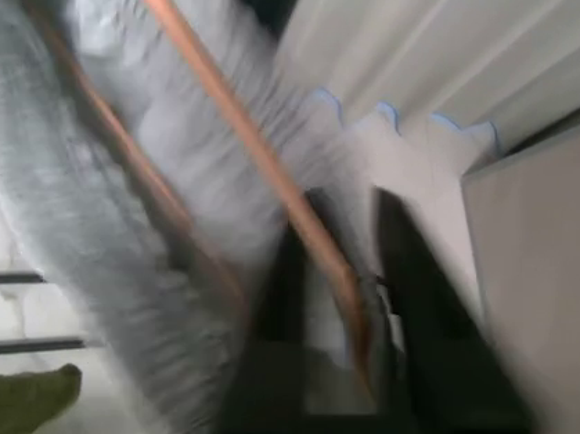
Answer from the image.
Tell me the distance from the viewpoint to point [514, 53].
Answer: 1050 mm.
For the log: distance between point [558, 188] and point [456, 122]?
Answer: 447 mm.
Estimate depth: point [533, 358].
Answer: 1195 mm.
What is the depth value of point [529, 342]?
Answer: 1208 mm.
